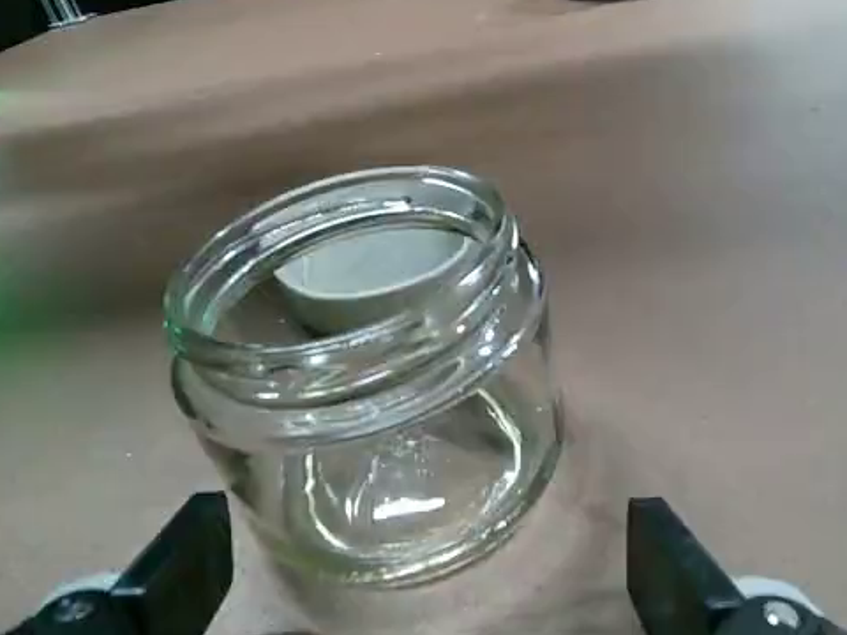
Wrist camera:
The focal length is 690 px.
**Question:** How wide is the jar where the fingers would close on it?
**Answer:** 9.1 cm

